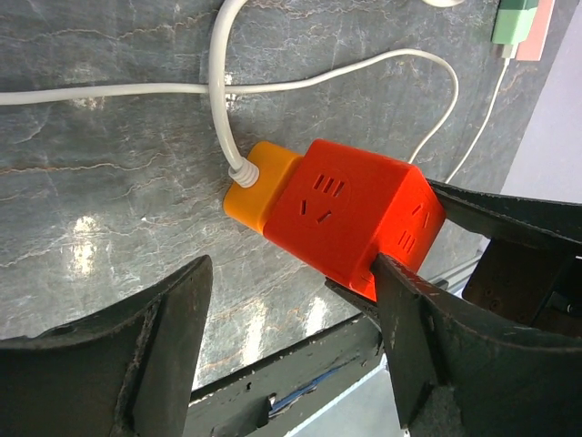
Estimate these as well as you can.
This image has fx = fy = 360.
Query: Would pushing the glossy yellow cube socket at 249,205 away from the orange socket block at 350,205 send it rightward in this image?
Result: no
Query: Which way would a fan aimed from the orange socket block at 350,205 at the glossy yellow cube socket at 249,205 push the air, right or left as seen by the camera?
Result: left
